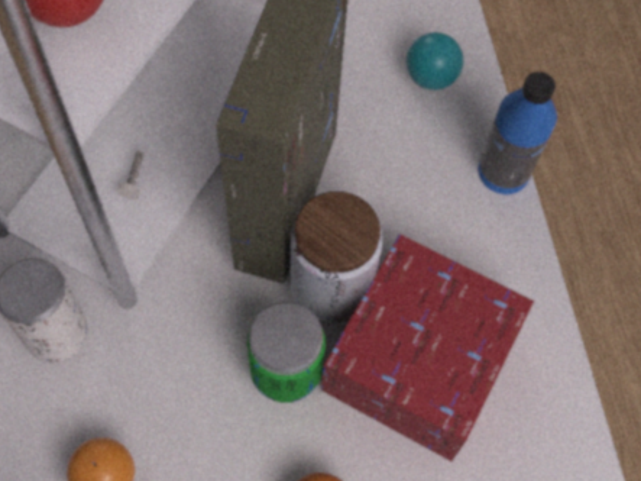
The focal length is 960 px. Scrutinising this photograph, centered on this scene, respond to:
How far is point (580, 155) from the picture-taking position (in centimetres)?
213.7

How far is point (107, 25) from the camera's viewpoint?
2.598 ft

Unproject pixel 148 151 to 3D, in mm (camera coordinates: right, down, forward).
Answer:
(-194, -100, 1082)

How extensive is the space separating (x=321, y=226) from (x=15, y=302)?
0.291 m

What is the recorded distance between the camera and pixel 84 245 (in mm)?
1031

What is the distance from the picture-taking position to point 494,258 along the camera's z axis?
1050 mm

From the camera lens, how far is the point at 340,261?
2.915 feet

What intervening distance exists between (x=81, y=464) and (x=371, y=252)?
12.99 inches

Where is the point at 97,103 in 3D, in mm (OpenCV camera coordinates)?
(-176, -108, 759)

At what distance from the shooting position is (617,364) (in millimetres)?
1935

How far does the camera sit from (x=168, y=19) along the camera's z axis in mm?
796

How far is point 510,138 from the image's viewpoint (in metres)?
0.985

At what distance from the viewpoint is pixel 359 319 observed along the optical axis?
92.2 cm

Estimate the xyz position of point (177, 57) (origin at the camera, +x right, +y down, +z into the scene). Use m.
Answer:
(-0.170, -0.217, 1.138)
